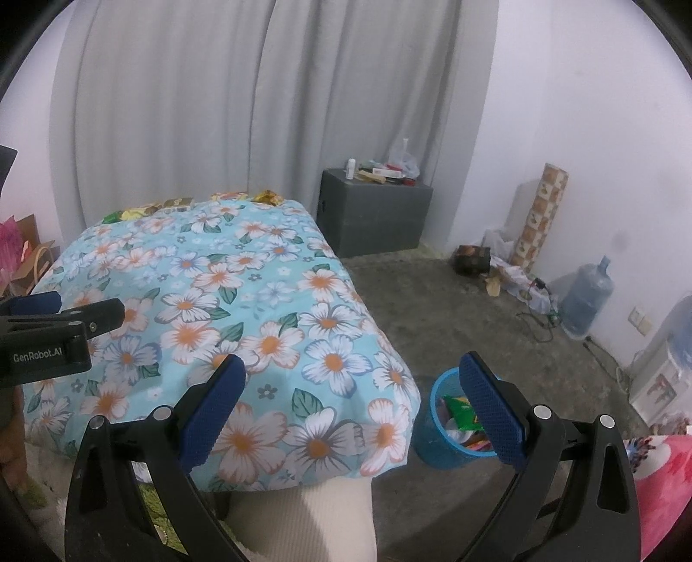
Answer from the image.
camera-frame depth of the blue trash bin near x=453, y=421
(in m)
0.520
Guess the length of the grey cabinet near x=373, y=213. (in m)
0.625
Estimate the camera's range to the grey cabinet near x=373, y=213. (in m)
1.308
